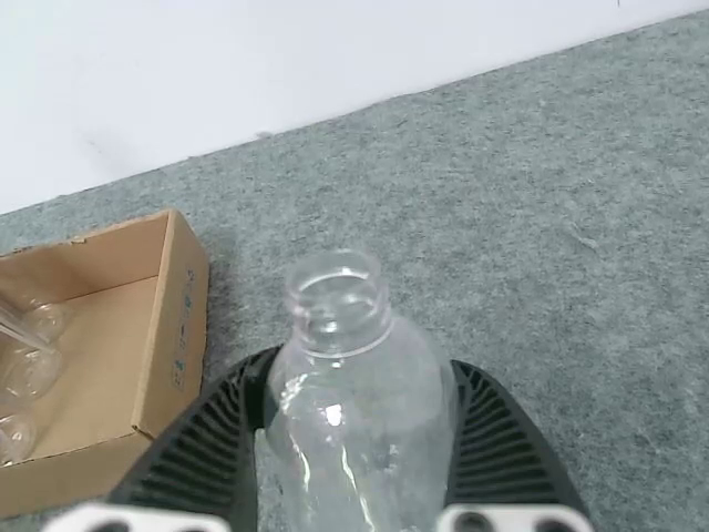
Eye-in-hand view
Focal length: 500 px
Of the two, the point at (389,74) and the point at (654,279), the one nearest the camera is the point at (654,279).
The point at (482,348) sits 263 mm from the camera.
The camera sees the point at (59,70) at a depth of 425 mm.
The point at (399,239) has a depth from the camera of 328 mm.
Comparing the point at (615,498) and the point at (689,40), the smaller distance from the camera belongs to the point at (615,498).
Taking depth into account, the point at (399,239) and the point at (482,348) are 97 mm apart.
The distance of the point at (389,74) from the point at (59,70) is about 285 mm.
